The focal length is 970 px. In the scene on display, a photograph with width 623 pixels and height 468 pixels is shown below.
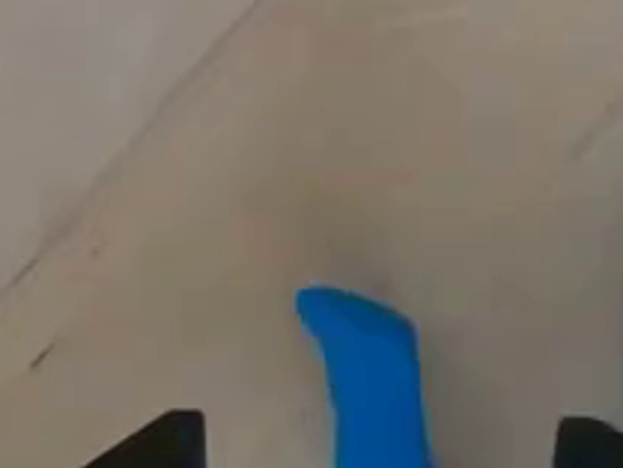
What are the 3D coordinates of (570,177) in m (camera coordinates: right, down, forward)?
(0.039, -0.008, 0.146)

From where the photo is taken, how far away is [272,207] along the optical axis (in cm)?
14.8

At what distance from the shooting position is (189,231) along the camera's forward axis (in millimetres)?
148

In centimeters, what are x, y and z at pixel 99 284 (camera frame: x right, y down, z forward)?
(-3.3, 0.8, 15.0)

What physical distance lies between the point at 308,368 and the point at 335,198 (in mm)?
27

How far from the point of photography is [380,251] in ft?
0.488

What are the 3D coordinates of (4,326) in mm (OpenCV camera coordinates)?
(-49, 15, 151)

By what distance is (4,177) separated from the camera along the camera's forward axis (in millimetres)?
147

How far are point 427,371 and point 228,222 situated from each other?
0.039 metres

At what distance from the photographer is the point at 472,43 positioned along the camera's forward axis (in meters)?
0.143

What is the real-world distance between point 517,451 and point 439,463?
13 millimetres

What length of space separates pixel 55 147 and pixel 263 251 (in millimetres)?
35

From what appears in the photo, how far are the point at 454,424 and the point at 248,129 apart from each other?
5.7 centimetres

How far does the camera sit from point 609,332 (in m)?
0.151

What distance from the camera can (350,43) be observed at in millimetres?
143

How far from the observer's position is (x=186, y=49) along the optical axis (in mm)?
144

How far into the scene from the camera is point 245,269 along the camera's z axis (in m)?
0.149

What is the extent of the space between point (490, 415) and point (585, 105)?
0.164 ft
